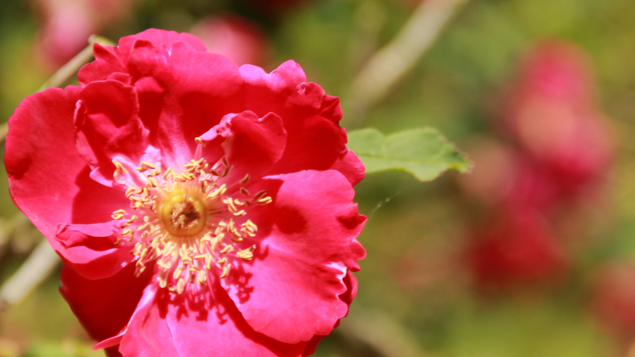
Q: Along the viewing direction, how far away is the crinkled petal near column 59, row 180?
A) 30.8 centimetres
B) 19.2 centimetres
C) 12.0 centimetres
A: B) 19.2 centimetres
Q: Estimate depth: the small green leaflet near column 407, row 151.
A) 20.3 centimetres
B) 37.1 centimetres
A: A) 20.3 centimetres
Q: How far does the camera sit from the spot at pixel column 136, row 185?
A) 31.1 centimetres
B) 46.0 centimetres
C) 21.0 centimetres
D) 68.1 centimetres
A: C) 21.0 centimetres
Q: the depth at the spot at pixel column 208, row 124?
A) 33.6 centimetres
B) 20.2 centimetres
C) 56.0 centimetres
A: B) 20.2 centimetres
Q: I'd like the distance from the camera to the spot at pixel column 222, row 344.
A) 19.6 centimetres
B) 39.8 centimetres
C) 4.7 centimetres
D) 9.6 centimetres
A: A) 19.6 centimetres
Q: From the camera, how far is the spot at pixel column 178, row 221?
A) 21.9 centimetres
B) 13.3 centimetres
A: A) 21.9 centimetres
